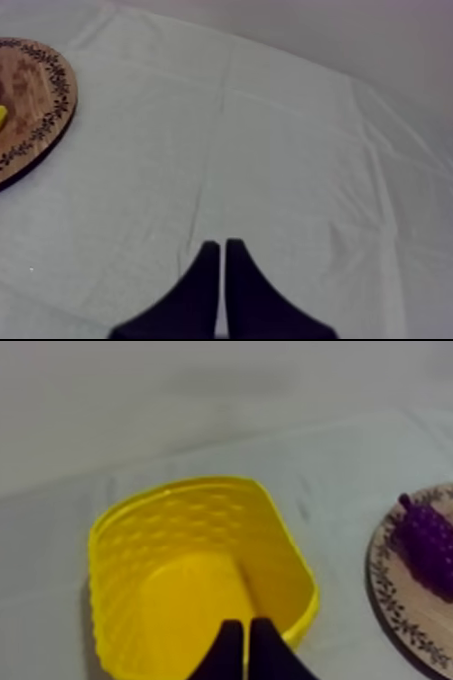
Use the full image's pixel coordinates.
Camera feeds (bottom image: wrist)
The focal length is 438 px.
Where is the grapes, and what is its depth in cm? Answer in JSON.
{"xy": [434, 546], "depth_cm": 45.1}
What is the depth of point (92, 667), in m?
0.451
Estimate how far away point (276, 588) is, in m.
0.447
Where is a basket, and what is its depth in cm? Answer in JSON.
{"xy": [194, 578], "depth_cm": 52.0}
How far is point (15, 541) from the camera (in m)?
0.603
